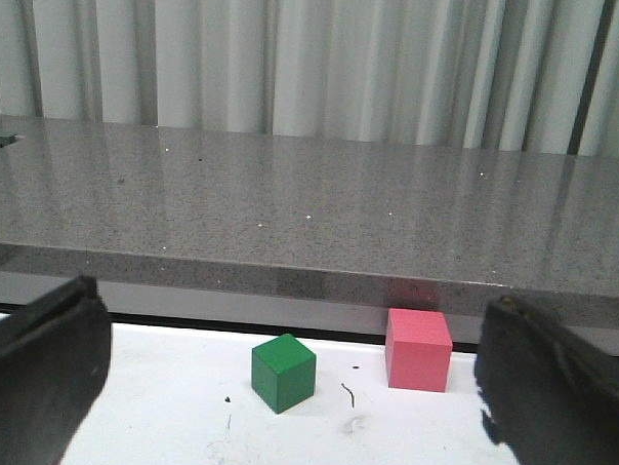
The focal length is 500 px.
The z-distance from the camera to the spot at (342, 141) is 113.9cm.
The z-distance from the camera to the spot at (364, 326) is 61.1cm.
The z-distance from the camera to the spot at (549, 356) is 8.0cm.
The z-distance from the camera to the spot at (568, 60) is 105.1cm.
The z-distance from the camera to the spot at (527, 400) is 8.6cm.
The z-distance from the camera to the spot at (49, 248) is 60.0cm.
